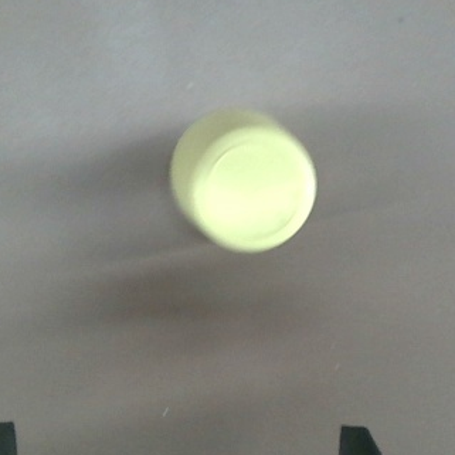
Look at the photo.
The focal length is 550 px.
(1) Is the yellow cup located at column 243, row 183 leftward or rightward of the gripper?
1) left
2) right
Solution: 2) right
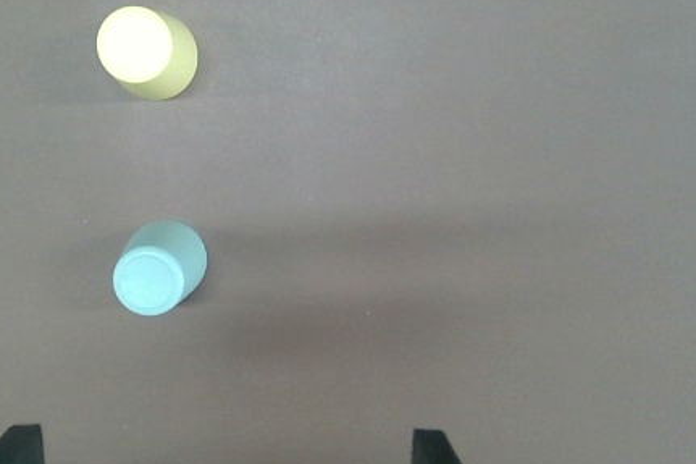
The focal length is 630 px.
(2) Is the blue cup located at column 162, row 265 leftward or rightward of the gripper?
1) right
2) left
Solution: 2) left
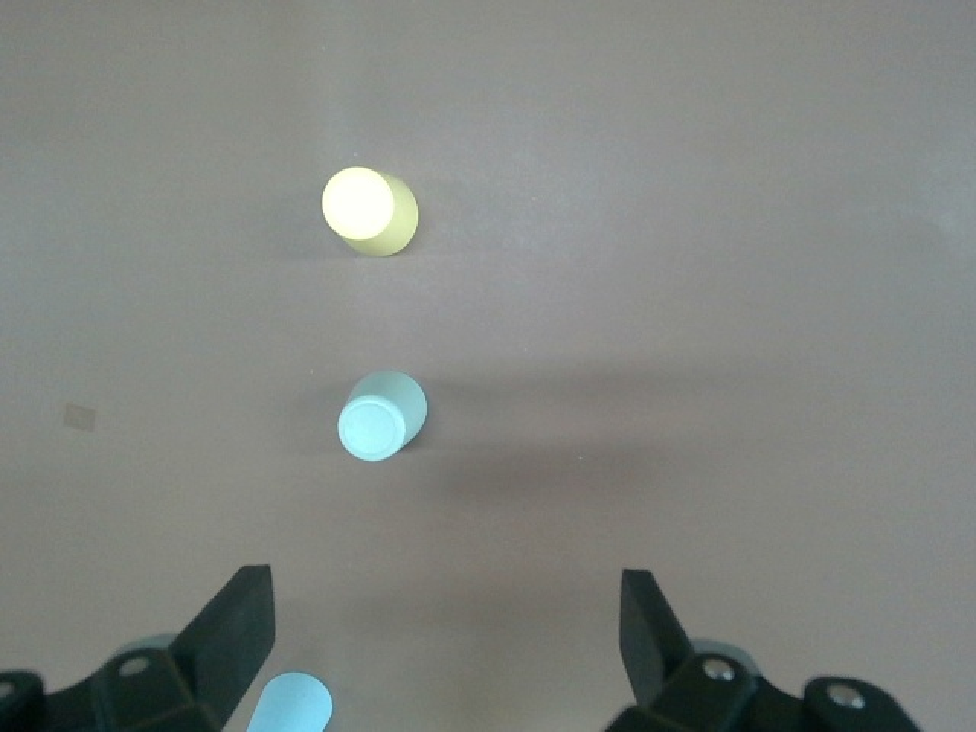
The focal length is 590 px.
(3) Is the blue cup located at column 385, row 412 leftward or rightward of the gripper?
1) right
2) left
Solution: 2) left
